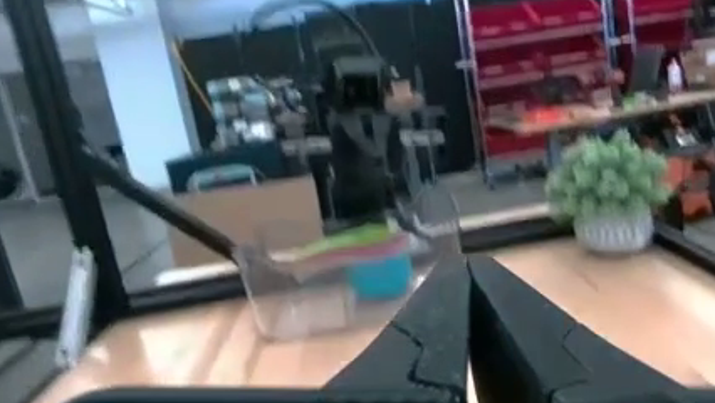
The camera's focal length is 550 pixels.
Prompt: How much distance lies between the surface at (44, 326) and the surface at (234, 128), point to point?
Response: 1.92m.

Prompt: Let me know the depth of the surface at (539, 42).
Response: 3.63m.

Prompt: In terms of distance to the camera, which is greater: the surface at (44, 326) or the surface at (195, 56)?
Response: The surface at (195, 56).

